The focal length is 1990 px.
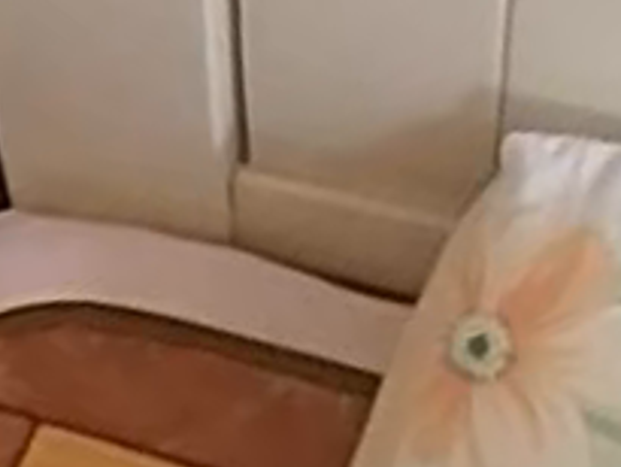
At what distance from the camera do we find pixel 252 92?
811 millimetres

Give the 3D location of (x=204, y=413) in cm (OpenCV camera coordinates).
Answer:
(-4.1, 6.9, 76.6)

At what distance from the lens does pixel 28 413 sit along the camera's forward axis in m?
0.767

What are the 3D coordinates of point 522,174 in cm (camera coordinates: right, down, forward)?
(7.5, -2.1, 71.0)

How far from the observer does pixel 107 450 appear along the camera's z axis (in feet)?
2.493

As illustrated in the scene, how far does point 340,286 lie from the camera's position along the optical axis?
827 millimetres

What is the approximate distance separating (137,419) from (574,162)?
0.194m

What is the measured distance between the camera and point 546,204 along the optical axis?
703mm

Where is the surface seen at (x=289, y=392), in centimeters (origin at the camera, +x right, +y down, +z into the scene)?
(-0.8, 6.1, 76.9)

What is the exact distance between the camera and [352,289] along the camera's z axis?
82.4 cm

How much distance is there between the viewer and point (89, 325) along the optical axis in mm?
791

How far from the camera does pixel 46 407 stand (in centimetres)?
76.9

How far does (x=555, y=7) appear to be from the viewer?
0.802 m
